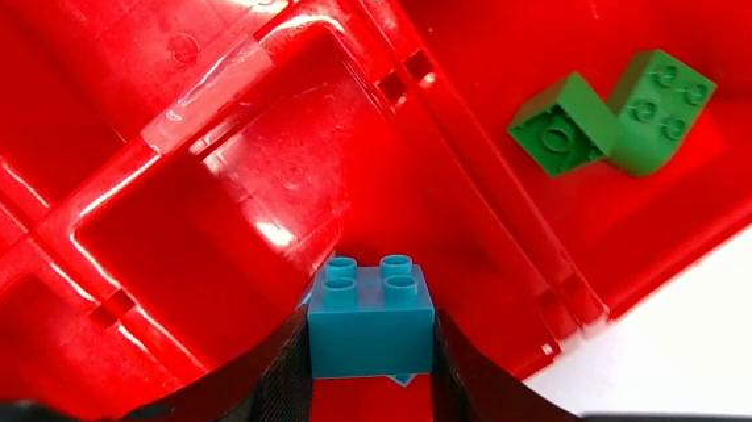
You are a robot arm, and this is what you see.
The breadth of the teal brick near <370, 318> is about 3 cm.
